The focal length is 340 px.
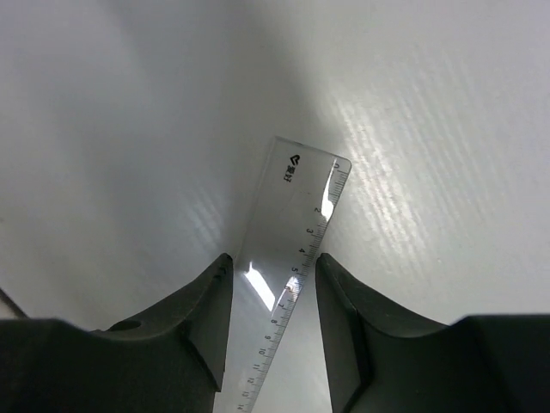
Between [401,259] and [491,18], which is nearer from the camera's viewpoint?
[491,18]

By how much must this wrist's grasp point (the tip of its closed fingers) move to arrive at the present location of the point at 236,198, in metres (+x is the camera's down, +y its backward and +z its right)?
(-0.028, 0.010, -0.015)

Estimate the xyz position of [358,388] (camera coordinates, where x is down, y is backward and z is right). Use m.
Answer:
(0.037, -0.070, 0.017)

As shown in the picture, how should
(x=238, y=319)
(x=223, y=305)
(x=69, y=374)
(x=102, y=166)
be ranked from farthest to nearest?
(x=238, y=319)
(x=102, y=166)
(x=223, y=305)
(x=69, y=374)

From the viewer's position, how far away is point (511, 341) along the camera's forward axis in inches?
1.30

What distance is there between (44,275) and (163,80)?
4.19 inches

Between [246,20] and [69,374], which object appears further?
[246,20]

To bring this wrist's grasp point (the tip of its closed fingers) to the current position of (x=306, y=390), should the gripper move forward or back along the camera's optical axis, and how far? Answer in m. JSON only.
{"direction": "forward", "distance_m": 0.025}

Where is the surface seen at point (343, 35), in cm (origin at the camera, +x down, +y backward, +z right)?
(-6.1, -11.8, 2.3)

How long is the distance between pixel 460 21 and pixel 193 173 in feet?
0.36

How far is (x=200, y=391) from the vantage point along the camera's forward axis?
3.21 inches

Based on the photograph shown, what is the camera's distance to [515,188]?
135mm

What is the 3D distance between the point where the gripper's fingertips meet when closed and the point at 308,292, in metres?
0.02

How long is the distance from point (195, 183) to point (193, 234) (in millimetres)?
23

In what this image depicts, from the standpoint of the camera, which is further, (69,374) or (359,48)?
(359,48)

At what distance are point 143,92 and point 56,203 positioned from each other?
62mm

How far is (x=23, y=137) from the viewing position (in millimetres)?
133

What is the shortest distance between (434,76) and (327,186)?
5.6cm

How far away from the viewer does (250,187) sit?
13.7 cm

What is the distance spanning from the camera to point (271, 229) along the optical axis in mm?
143

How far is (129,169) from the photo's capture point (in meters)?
0.14

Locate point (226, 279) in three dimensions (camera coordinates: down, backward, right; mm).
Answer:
(25, -121, -19)

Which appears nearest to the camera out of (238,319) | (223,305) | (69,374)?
(69,374)

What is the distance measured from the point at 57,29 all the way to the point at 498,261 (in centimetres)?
19.8

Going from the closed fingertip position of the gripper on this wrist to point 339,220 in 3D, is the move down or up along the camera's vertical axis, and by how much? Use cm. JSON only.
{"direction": "up", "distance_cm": 1.8}

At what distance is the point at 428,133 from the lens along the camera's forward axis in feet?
0.42

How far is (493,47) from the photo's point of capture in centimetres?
11.9
